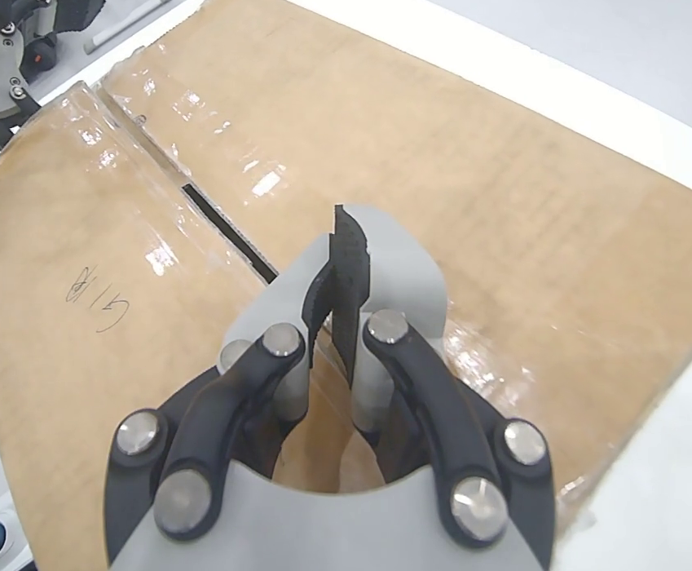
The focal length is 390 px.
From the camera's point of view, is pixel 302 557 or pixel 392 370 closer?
pixel 302 557

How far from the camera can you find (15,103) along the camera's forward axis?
0.731ft

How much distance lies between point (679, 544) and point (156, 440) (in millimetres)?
290

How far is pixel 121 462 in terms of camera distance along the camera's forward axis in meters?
0.068

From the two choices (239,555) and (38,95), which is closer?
(239,555)

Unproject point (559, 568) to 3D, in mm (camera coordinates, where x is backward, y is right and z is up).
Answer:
(-230, 120, -160)

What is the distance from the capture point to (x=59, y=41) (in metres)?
1.731

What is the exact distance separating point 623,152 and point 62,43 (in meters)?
2.416

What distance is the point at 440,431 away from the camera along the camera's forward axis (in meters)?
0.070

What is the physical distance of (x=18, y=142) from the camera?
21.9 cm

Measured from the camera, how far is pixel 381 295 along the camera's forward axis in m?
0.098

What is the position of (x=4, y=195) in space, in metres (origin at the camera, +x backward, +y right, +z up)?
(-0.202, -0.191, 0.048)

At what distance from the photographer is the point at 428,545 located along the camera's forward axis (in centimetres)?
5.9

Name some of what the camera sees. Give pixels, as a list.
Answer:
- small pen scribble (98, 300)

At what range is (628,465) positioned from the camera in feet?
0.784

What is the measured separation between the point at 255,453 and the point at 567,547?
0.241 meters

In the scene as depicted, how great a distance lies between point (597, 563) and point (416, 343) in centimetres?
23.7

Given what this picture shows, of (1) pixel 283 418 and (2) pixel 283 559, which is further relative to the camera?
(1) pixel 283 418
